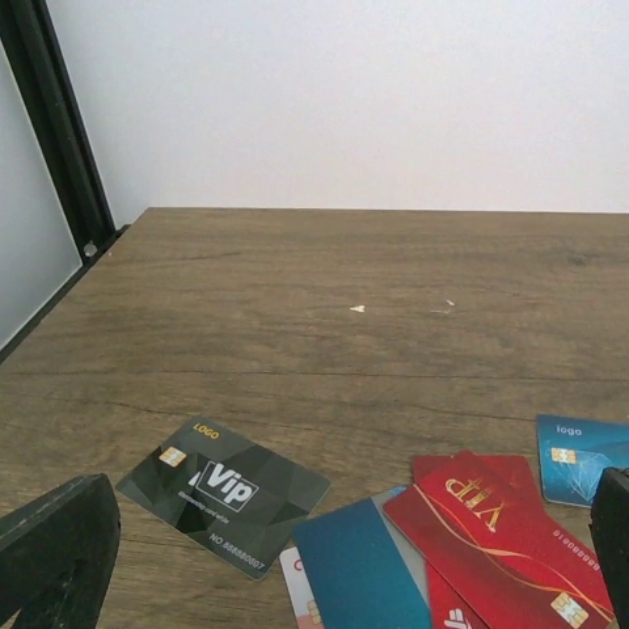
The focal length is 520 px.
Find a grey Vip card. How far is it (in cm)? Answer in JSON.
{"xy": [224, 490], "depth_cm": 23.3}
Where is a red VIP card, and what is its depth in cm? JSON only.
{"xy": [516, 566], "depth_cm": 19.9}
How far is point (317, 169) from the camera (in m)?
0.462
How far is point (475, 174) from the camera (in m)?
0.454
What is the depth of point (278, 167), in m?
0.463
